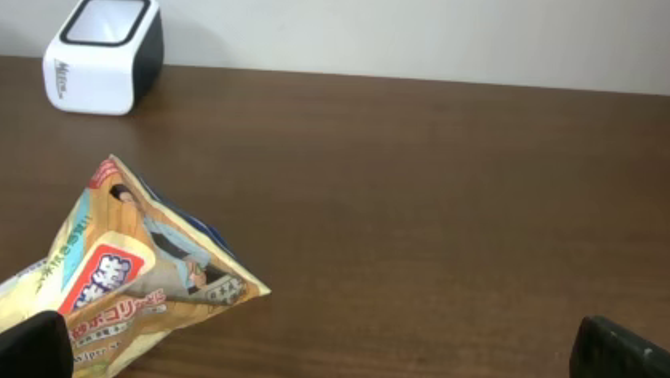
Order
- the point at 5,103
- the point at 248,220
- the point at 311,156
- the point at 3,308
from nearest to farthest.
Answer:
the point at 3,308 → the point at 248,220 → the point at 311,156 → the point at 5,103

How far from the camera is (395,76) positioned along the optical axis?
2.012 ft

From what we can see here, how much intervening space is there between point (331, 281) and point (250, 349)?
0.232ft

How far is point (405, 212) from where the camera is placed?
0.400m

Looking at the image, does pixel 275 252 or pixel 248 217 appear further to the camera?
pixel 248 217

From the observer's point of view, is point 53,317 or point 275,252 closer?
point 53,317

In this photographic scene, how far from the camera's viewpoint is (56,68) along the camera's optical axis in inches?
18.72

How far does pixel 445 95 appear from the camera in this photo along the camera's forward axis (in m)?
0.580

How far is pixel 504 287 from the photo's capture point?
13.40 inches

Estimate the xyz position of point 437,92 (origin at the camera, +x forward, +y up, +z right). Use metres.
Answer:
(0.587, 0.110, 0.116)

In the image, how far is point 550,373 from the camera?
290mm

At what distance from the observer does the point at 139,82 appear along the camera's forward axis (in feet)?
1.658

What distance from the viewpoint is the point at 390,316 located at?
0.316 meters

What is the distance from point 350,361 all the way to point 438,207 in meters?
0.160

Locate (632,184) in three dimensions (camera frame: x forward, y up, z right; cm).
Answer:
(44.8, 0.4, 25.3)

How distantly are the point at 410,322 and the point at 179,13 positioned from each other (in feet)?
1.469

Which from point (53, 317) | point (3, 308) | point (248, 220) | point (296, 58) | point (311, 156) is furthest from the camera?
point (296, 58)

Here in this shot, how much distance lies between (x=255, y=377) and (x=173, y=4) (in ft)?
1.486

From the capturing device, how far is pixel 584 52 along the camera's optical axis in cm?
58.6

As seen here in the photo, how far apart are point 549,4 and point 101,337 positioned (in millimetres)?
539

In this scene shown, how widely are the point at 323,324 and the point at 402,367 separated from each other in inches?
1.99

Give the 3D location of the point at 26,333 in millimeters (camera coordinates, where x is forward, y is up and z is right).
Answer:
(82, -23, -49)

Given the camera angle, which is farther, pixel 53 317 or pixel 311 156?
pixel 311 156
